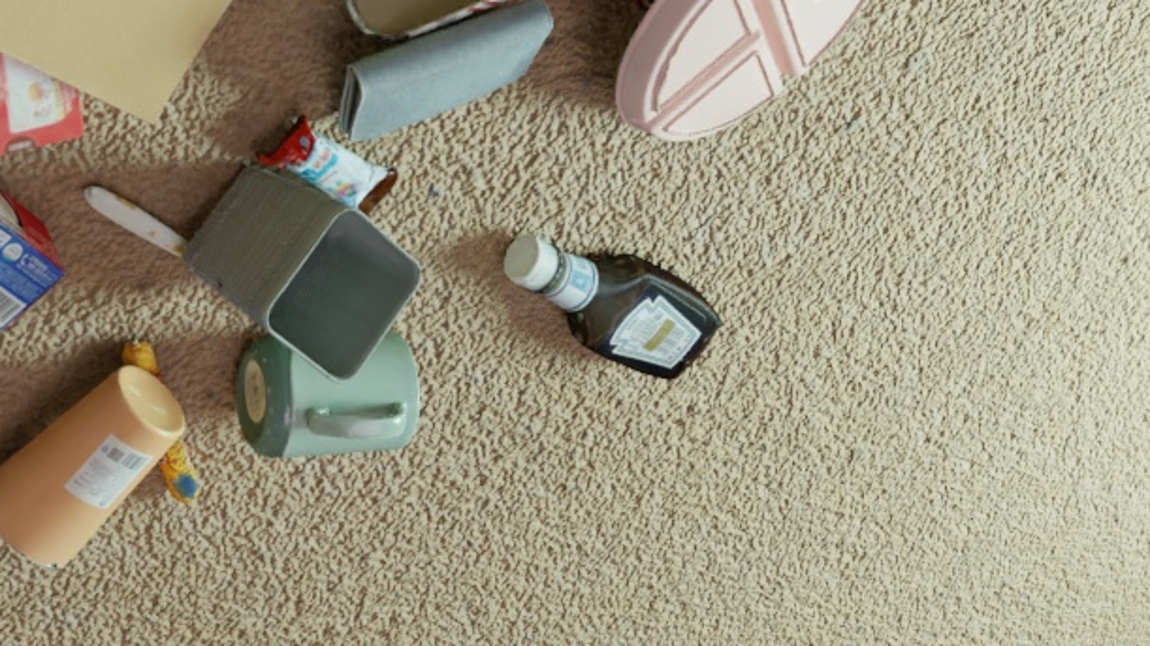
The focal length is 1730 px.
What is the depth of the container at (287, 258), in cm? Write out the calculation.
Opposite edges: (216, 202), (392, 326)
Real size ≈ 13.5 cm
Apparent size = √((392 - 216)² + (326 - 202)²) = 215 px
Distance from the camera = focal length · real size / apparent size = 1730 · 13.5 / 215 = 108.6 cm
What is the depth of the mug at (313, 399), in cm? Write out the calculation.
Opposite edges: (235, 394), (419, 394)
Real size ≈ 12.5 cm
Apparent size = 419 - 235 = 184 px
Distance from the camera = focal length · real size / apparent size = 1730 · 12.5 / 184 = 117.5 cm
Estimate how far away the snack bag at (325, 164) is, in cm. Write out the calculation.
Opposite edges: (278, 138), (381, 199)
Real size ≈ 7.7 cm
Apparent size = √((381 - 278)² + (199 - 138)²) = 120 px
Distance from the camera = focal length · real size / apparent size = 1730 · 7.7 / 120 = 111.0 cm
